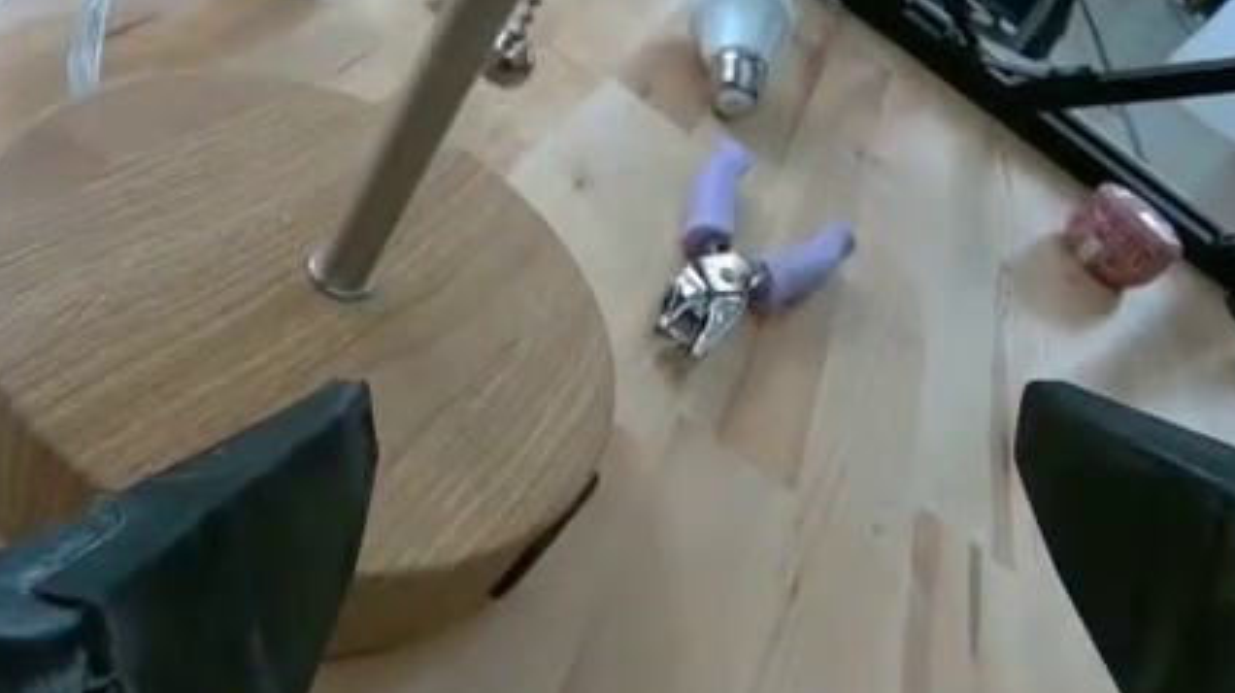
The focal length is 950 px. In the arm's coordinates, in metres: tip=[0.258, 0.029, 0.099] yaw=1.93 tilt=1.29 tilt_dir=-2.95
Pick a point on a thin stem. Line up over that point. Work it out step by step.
Thin stem: pixel (473, 24)
Where the gripper would land: below the picture
Offset right in the picture ≈ -0.038 m
Offset up in the picture ≈ 0.085 m
Picture right, in the arm's axes = (cos(yaw), sin(yaw)) = (cos(1.93), sin(1.93)) = (-0.352, 0.936)
Picture up, in the arm's axes = (-sin(yaw), cos(yaw)) = (-0.936, -0.352)
Move = offset right · picture right + offset up · picture up = -0.038 · (-0.352, 0.936) + 0.085 · (-0.936, -0.352) = (-0.066, -0.065) m
New position = tip + move = (0.258, 0.029) + (-0.066, -0.065) = (0.192, -0.036) m
Length of the move = √((-0.066)² + (-0.065)²) = 0.093 m
Lined up before moving (within 0.02 m)? 0.093 ≥ 0.02, so no
